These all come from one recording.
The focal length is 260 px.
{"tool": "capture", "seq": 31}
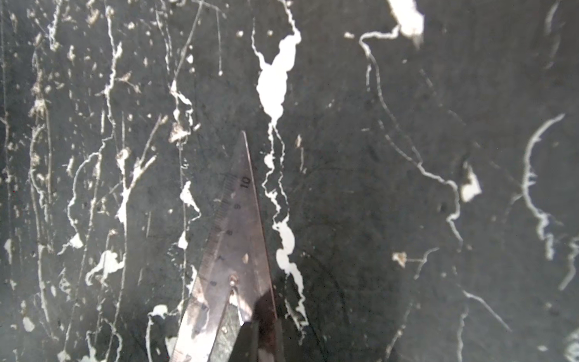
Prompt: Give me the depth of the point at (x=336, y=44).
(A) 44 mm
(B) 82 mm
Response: (B) 82 mm

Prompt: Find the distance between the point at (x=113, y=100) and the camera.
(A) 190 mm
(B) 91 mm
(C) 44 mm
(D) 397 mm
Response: (B) 91 mm

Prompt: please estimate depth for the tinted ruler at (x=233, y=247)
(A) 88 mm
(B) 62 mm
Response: (A) 88 mm

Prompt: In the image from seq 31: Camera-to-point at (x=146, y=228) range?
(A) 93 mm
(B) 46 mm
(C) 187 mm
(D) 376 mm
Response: (A) 93 mm

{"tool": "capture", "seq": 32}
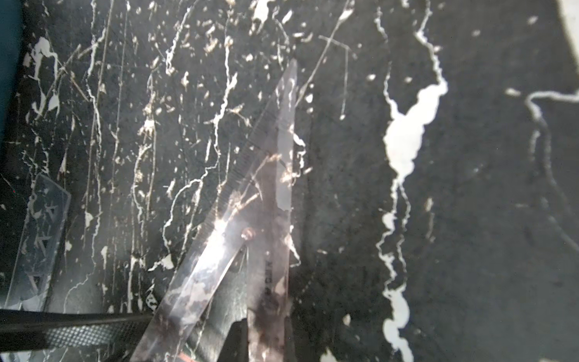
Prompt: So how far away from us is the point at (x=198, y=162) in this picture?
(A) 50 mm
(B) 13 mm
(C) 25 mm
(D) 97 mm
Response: (D) 97 mm

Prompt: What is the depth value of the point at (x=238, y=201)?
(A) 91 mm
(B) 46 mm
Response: (A) 91 mm

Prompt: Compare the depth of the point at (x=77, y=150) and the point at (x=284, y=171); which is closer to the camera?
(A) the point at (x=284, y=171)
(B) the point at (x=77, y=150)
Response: (A) the point at (x=284, y=171)

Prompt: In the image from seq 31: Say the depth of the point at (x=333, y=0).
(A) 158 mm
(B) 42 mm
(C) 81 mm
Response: (C) 81 mm

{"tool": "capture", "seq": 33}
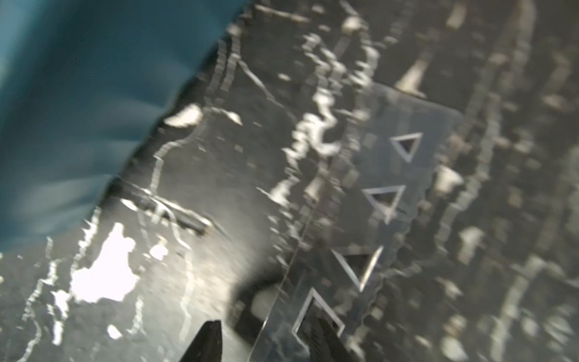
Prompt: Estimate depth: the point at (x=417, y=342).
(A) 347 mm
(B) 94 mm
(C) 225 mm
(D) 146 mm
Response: (B) 94 mm

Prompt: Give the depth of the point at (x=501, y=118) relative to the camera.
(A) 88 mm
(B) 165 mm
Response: (A) 88 mm

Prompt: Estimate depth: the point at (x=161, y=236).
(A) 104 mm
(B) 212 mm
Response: (A) 104 mm

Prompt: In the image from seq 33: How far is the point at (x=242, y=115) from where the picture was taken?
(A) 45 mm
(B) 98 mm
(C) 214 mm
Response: (B) 98 mm

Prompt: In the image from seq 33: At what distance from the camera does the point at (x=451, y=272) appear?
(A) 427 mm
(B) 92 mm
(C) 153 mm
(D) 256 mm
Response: (B) 92 mm

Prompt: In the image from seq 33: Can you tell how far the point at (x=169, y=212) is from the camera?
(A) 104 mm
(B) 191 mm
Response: (A) 104 mm

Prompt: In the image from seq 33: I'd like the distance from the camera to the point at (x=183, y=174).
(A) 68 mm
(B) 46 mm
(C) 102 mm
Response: (C) 102 mm

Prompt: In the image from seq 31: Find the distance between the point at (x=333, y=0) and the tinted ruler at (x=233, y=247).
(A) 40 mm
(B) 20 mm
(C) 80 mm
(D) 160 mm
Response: (C) 80 mm

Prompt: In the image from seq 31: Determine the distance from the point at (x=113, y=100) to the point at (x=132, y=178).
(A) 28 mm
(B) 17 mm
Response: (A) 28 mm

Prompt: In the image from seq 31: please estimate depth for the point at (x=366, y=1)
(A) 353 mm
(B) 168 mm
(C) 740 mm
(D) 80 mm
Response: (D) 80 mm

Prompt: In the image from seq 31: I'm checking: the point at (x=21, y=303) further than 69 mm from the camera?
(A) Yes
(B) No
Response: (A) Yes

